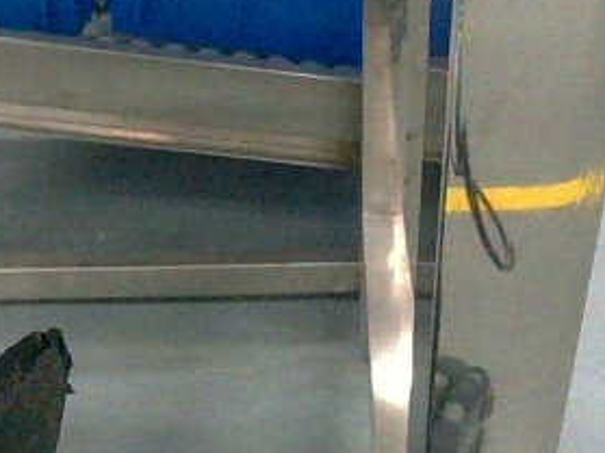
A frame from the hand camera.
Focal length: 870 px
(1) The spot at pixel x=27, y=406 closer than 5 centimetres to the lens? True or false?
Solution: false
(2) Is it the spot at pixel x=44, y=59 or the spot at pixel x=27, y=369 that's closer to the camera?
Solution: spot at pixel x=27, y=369
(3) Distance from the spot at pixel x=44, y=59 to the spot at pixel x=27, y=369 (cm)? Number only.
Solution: 79.5
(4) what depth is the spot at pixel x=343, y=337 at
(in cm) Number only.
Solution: 94.9
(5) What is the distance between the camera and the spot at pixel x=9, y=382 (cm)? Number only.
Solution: 9.1
